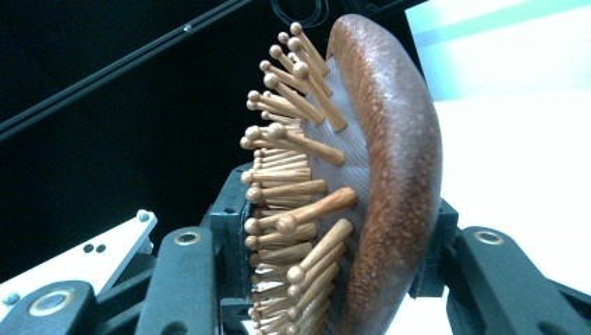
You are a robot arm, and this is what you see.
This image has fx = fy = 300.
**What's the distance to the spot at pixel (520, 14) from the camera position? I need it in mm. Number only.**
1148

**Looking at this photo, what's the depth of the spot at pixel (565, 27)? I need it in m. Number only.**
1.077

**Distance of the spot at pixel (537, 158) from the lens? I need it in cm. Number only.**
31.9

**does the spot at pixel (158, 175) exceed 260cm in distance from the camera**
No.

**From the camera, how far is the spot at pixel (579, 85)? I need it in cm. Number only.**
116.1

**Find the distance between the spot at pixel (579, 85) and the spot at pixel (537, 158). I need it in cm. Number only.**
122.6

